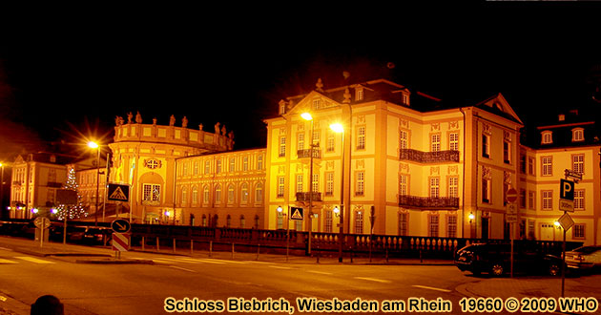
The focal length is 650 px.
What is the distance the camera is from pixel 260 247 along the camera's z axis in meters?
40.5

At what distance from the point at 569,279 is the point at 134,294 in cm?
1760

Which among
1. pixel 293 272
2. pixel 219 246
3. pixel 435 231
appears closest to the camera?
pixel 293 272

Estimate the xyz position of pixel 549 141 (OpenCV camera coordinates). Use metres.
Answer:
(24.24, -1.54, 63.12)

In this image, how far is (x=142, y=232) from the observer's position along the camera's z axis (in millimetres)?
49781

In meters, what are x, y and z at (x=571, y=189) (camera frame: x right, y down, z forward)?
(6.91, 0.81, 16.48)

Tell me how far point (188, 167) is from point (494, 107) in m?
39.6

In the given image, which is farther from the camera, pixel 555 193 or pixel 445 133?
pixel 555 193

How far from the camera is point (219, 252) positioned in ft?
129

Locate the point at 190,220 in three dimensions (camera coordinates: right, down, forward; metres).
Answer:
(-13.19, 7.48, 77.50)

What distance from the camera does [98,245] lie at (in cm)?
4309

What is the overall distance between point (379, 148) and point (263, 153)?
21004 millimetres

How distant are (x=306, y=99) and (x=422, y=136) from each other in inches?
397

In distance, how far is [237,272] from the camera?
2100cm

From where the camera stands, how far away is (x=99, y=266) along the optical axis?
69.7ft

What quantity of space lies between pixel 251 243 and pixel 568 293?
25298 mm

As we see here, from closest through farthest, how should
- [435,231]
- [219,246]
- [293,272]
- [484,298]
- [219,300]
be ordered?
[219,300]
[484,298]
[293,272]
[219,246]
[435,231]

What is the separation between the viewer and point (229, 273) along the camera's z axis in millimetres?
20516

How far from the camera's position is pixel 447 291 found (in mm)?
17922

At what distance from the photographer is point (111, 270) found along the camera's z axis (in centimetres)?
1977

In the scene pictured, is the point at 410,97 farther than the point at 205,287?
Yes

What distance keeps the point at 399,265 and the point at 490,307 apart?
16.7 metres

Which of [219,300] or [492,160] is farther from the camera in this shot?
[492,160]
